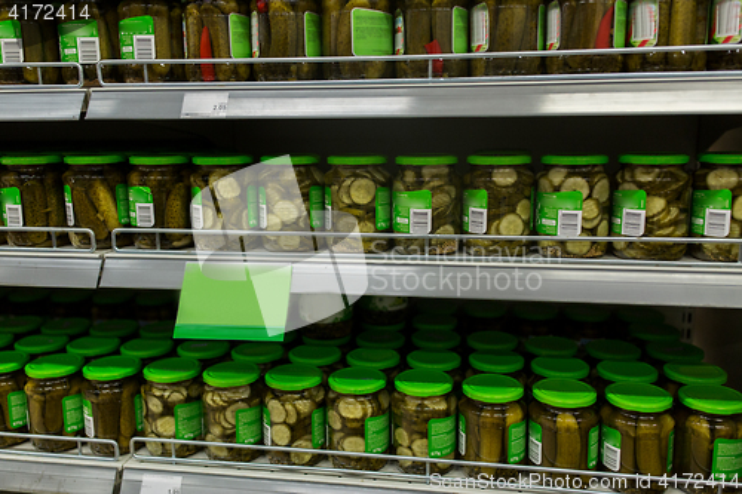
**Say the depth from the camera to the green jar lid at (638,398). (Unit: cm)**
It's about 82.9 centimetres away.

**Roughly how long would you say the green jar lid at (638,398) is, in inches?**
My estimate is 3.2 inches.

